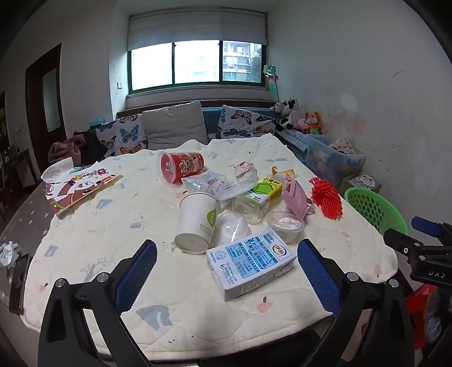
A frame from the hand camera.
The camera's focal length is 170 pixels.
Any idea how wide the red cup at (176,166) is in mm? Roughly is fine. 77 mm.
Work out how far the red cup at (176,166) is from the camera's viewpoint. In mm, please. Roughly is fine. 410 mm.
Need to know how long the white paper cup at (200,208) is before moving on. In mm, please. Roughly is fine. 103 mm.
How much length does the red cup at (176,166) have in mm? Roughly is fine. 121 mm.
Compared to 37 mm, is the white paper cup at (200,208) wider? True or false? True.
